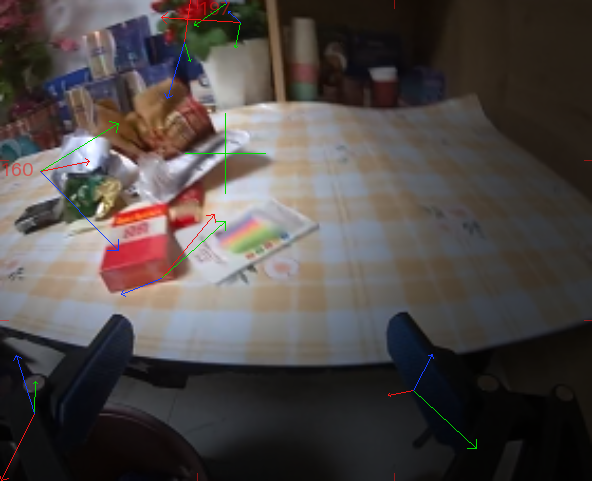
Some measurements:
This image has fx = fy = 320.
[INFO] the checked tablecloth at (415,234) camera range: 26.7 centimetres
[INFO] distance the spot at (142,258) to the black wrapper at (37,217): 21.2 centimetres
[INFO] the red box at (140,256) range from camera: 22.0 centimetres
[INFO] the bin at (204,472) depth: 23.2 centimetres
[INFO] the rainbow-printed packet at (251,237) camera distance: 27.4 centimetres
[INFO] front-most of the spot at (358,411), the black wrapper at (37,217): the black wrapper at (37,217)
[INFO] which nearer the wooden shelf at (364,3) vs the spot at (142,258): the spot at (142,258)
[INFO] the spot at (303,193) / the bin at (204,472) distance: 30.2 centimetres
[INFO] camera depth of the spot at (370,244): 25.9 centimetres
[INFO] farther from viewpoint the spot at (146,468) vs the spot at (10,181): the spot at (10,181)
